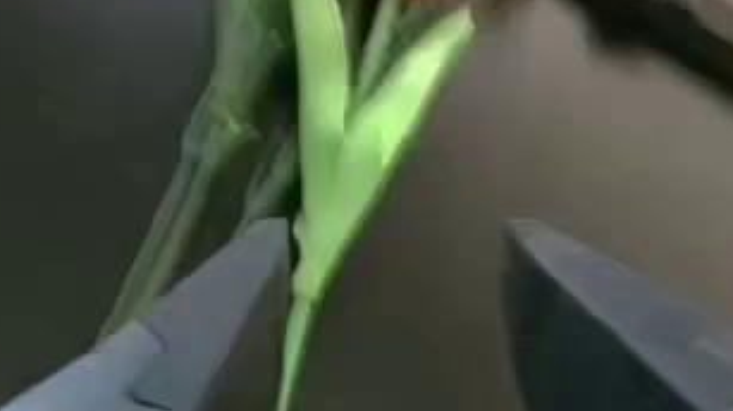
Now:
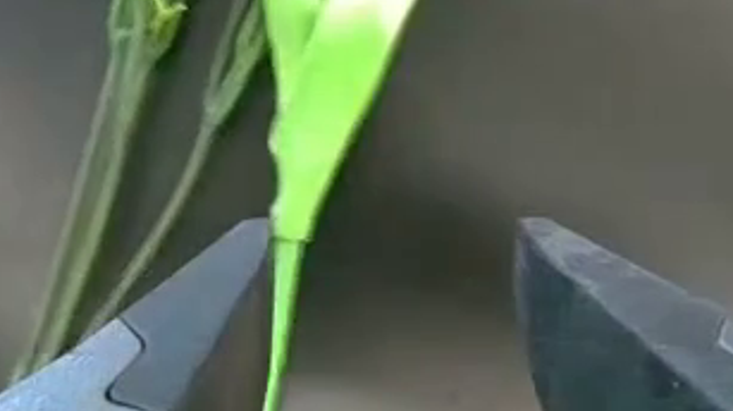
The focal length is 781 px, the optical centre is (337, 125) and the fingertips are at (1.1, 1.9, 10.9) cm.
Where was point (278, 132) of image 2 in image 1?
[301, 222]
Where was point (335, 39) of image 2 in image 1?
[351, 160]
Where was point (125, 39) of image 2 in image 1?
[196, 153]
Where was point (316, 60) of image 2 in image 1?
[338, 168]
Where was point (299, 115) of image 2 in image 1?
[320, 207]
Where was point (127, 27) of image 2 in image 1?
[200, 143]
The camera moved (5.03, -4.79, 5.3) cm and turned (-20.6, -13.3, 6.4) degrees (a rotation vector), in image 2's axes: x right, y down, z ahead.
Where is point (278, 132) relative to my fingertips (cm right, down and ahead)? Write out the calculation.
Same point in image 1: (301, 222)
Lens distortion: small
Without the rotation = (301, 222) rotated by (20.6, 13.3, -6.4) degrees = (482, -71)
Parallax in x = 482 - 278 = 204 px
Pixels from centre = 482 - 337 = 145 px
Depth = (focal length · move right - pixels from centre · move ahead) / parallax = (781 · 5.03 - 145 · 5.3) / 204 = (3928.43 - 768.5) / 204 = 3159.93 / 204 = 15.5 cm
Right of the camera = (x - centre x) · depth / focal length = (278 - 337) · 15.5 / 781 = -1.2 cm
Down from the camera = (y - centre y) · depth / focal length = (132 - 125) · 15.5 / 781 = 0.1 cm
From the fingertips = (right, down, depth) - fingertips = (-1.2, 0.1, 15.5) - (1.1, 1.9, 10.9) = (-2.3, -1.8, 4.6) cm
If I closed now, would that point be between the fingertips? no
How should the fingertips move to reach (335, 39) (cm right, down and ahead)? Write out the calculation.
Same point in image 1: (351, 160)
Lens distortion: small
Without the rotation = (351, 160) rotated by (20.6, 13.3, -6.4) degrees = (531, -147)
Parallax in x = 531 - 335 = 196 px
Pixels from centre = 531 - 337 = 194 px
Depth = (focal length · move right - pixels from centre · move ahead) / parallax = (781 · 5.03 - 194 · 5.3) / 196 = (3928.43 - 1028.2) / 196 = 2900.23 / 196 = 14.8 cm
Right of the camera = (x - centre x) · depth / focal length = (335 - 337) · 14.8 / 781 = 0.0 cm
Down from the camera = (y - centre y) · depth / focal length = (39 - 125) · 14.8 / 781 = -1.6 cm
From the fingertips = (right, down, depth) - fingertips = (0.0, -1.6, 14.8) - (1.1, 1.9, 10.9) = (-1.1, -3.5, 3.9) cm
If I closed now, would that point be between the fingertips? no
